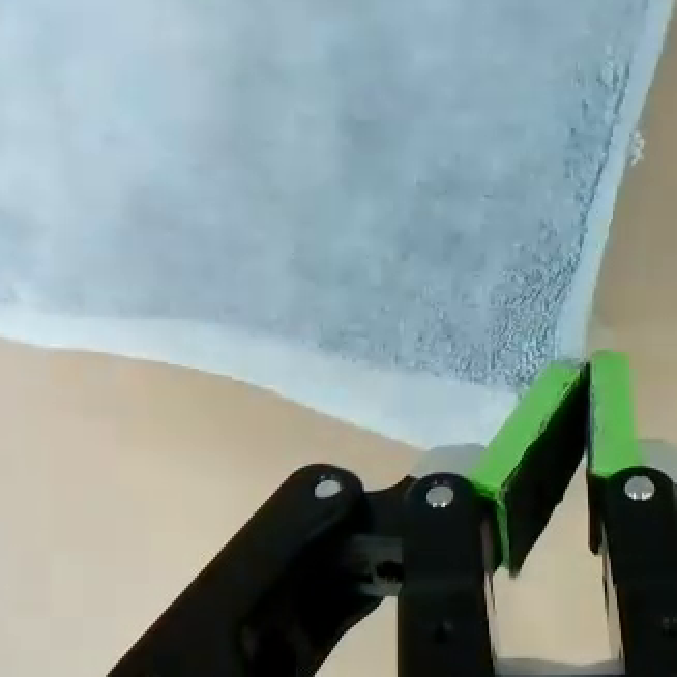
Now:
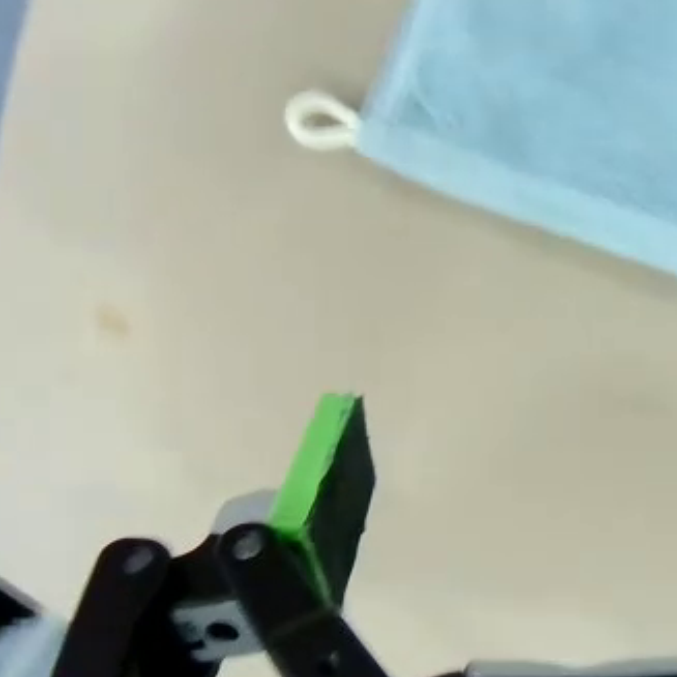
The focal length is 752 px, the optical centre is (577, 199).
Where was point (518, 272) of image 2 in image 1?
[140, 415]
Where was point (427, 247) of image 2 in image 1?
[68, 408]
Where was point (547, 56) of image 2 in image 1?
[78, 196]
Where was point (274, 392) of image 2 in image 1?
[37, 559]
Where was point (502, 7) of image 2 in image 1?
[33, 162]
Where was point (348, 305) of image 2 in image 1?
[44, 473]
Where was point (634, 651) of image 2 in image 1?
out of view
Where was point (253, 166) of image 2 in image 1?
out of view
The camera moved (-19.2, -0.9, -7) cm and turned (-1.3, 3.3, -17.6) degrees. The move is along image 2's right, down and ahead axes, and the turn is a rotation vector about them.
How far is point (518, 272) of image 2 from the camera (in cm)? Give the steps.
In image 1: (140, 415)
Lens distortion: too large to triangulate
Depth ≈ 33.2 cm
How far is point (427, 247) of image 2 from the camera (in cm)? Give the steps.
In image 1: (68, 408)
Lens distortion: too large to triangulate
Depth ≈ 33.0 cm
